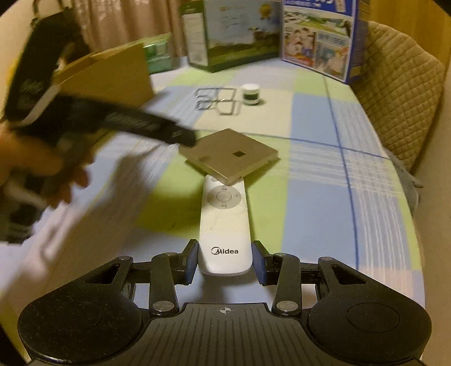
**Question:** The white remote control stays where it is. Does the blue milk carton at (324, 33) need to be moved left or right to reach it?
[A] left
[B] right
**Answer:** A

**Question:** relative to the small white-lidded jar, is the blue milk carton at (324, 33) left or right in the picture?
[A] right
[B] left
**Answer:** A

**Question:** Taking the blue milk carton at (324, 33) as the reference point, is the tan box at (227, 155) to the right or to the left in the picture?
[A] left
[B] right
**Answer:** A

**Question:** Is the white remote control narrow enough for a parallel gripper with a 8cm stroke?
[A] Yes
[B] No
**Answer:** A

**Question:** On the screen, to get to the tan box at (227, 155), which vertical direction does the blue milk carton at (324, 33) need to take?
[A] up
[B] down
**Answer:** B

